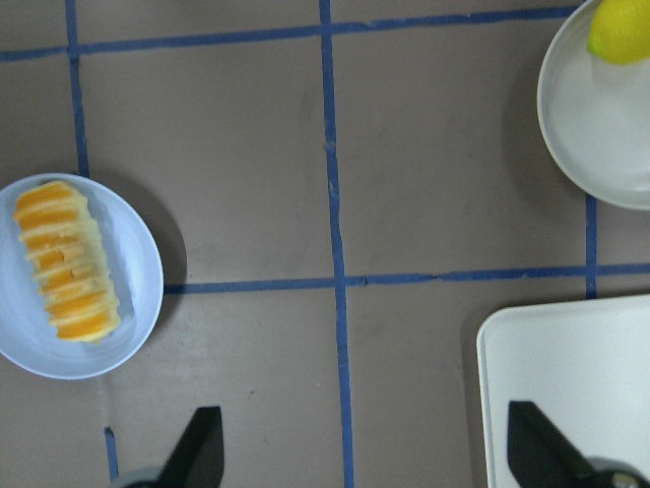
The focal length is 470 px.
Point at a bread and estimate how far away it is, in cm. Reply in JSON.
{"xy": [59, 236], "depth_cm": 42.6}
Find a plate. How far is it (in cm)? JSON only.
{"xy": [30, 345], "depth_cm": 48.1}
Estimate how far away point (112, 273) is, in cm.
46.9
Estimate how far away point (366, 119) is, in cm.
44.3
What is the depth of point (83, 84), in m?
0.453
